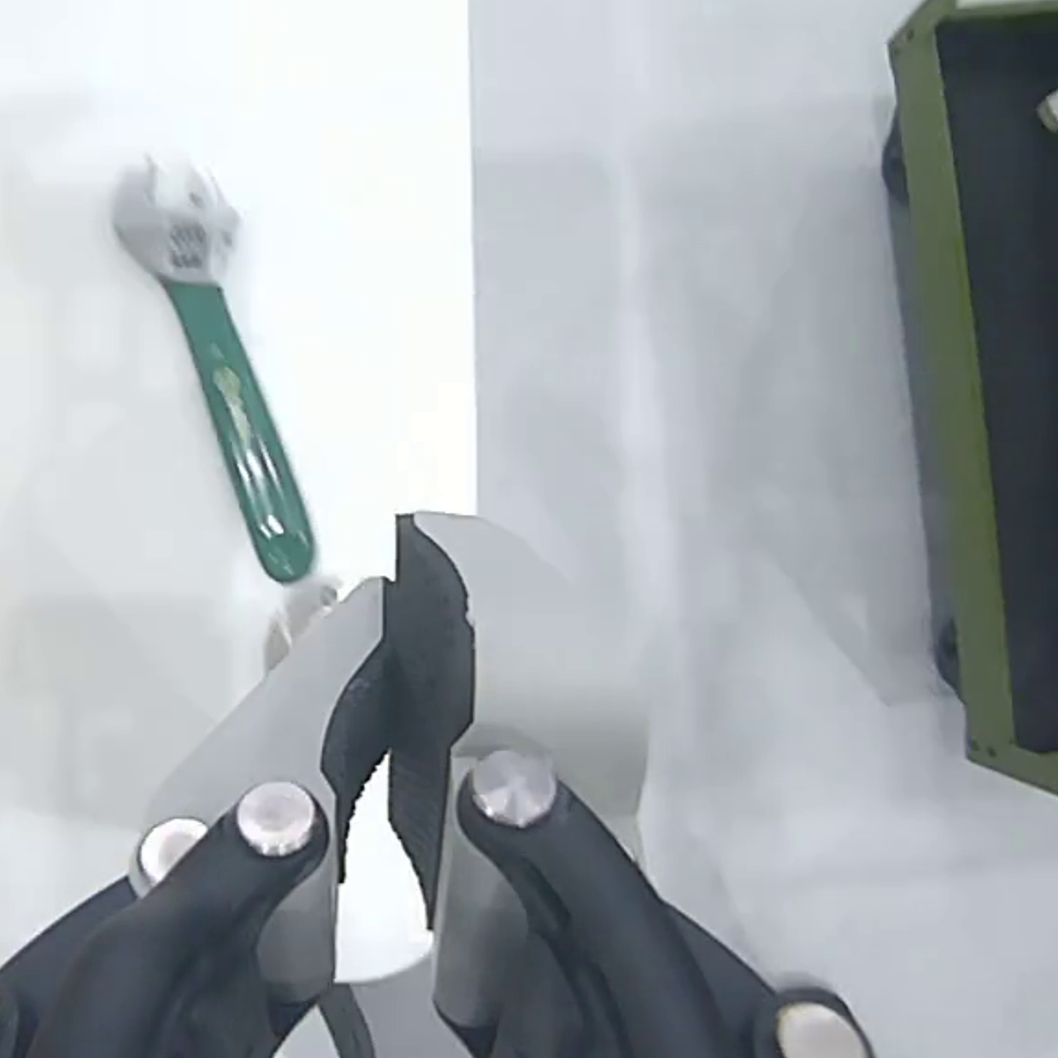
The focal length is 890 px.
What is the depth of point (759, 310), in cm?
88.4
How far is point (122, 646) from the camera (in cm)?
32.2
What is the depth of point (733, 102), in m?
0.880
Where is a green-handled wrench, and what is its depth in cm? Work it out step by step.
Position in the image: (172, 216)
Edges: (148, 160), (316, 545)
Size in the image = sqrt((316 - 148)^2 + (545 - 160)^2) = 420 px
Physical size: about 14.8 cm
Depth = focal length * physical size / size in the image = 890 * 14.8 / 420 = 31.4 cm
